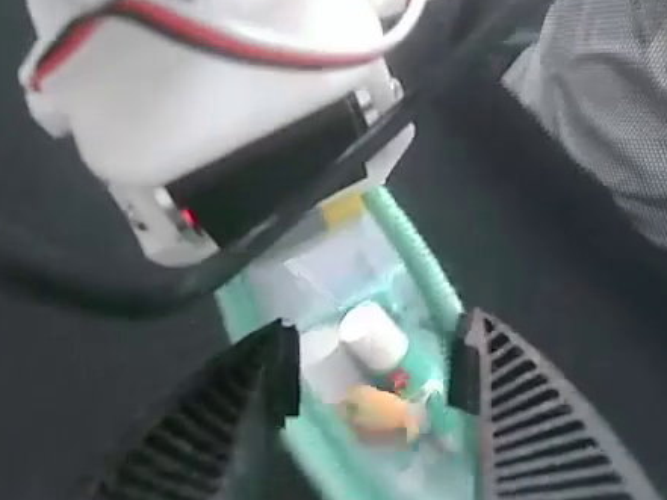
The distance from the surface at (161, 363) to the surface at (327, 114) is 22.1 cm.
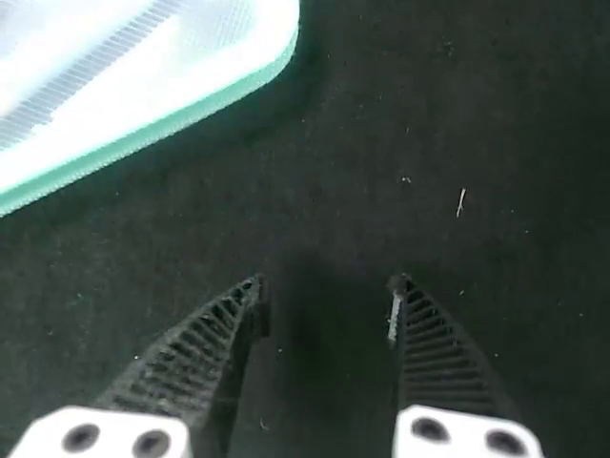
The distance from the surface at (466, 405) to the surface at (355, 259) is 6.9 cm.
